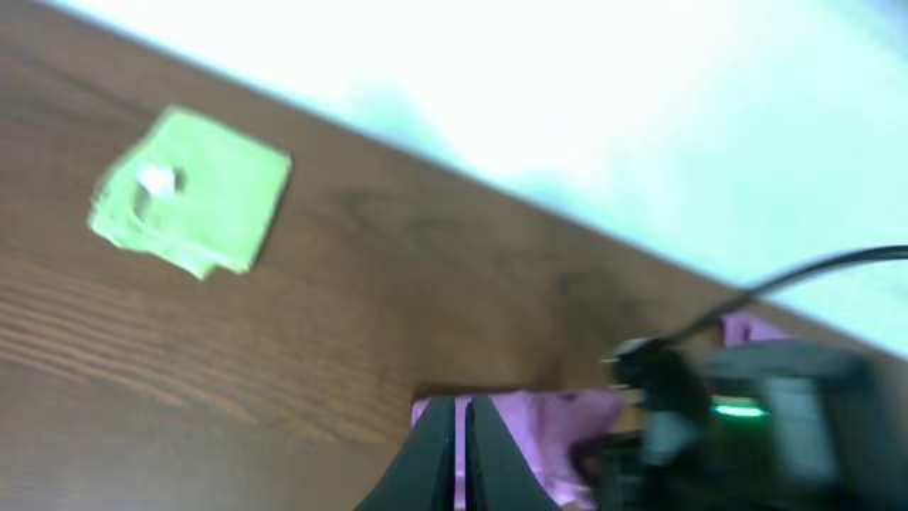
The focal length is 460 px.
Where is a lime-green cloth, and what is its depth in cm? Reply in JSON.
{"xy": [200, 226], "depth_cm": 43.2}
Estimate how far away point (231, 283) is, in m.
0.448
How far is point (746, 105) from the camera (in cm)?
48.6
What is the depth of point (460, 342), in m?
0.518
